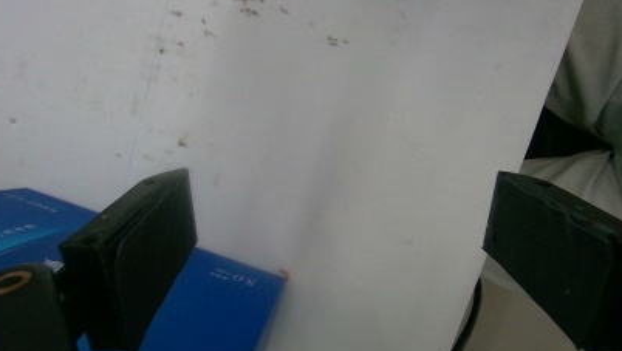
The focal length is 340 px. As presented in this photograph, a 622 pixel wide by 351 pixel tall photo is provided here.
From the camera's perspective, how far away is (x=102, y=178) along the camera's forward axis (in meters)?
0.282

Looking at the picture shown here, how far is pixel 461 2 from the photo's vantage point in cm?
24.4

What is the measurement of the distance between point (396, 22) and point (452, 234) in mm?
167

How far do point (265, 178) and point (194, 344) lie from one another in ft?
0.426

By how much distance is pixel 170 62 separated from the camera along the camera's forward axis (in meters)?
0.267

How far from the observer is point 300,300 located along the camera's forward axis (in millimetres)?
277

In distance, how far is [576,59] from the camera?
37.4cm

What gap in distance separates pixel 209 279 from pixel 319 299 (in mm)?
91

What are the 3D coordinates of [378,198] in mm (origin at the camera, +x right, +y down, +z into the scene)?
(52, 18, 263)

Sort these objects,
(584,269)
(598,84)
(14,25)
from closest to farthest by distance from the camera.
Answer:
(584,269) < (14,25) < (598,84)

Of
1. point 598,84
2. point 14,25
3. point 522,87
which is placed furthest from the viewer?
point 598,84

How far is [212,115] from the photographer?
26.8 cm

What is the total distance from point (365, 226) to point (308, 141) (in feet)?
0.265

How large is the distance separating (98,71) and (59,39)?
4.3 centimetres

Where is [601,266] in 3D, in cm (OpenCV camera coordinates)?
(5.3, 1.7, 6.1)

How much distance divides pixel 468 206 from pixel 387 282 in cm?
8.6

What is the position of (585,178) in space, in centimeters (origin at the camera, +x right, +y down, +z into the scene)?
(32.0, 0.4, 39.3)

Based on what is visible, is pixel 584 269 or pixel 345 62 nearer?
pixel 584 269

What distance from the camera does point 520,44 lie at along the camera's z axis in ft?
0.800

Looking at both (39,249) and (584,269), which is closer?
(584,269)

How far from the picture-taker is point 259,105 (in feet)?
0.866

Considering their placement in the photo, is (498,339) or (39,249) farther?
(498,339)

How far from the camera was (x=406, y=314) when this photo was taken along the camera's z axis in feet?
0.889
